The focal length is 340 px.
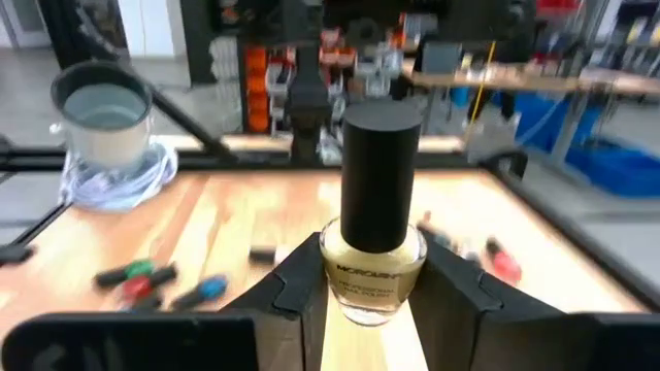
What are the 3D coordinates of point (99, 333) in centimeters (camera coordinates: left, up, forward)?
(2.5, -1.6, 3.6)

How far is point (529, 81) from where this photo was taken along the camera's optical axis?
2.124 metres

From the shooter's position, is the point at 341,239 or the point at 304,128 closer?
the point at 341,239

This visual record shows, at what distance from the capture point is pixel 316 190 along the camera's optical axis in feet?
1.856

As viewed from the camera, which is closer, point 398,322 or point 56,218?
point 398,322

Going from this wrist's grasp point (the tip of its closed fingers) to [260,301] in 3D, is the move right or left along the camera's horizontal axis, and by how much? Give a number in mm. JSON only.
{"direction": "left", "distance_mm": 24}

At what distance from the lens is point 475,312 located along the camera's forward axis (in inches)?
2.38

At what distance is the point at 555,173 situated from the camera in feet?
8.892

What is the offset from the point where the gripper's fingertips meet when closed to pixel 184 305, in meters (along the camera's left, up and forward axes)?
(0.156, -0.098, 0.219)

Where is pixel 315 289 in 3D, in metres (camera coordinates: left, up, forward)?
(0.004, -0.021, 0.070)

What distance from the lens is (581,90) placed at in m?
2.250

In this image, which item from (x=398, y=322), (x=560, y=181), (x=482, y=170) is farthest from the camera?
(x=560, y=181)

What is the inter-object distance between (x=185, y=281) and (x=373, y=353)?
8.52 inches

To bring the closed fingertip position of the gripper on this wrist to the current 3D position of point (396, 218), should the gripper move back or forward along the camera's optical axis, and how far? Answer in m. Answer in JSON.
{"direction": "back", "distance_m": 0.032}

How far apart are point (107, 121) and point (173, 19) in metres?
4.797

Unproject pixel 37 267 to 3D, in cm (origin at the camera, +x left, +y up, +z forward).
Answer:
(33.2, -9.0, 37.4)

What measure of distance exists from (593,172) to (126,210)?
3.121 m

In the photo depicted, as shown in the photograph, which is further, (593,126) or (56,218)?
(593,126)

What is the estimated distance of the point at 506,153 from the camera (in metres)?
0.657

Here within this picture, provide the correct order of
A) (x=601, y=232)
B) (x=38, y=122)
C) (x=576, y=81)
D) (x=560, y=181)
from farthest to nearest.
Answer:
(x=38, y=122) > (x=560, y=181) > (x=576, y=81) > (x=601, y=232)

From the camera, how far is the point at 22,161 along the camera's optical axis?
0.572 m

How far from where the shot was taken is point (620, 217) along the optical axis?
7.060ft

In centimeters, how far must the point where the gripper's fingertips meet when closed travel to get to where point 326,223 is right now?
37.6

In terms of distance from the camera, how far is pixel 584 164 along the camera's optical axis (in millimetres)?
2632

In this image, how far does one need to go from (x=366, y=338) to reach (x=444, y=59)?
2062 millimetres

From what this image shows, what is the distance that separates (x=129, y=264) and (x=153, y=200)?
6.62 inches

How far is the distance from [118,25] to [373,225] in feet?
18.445
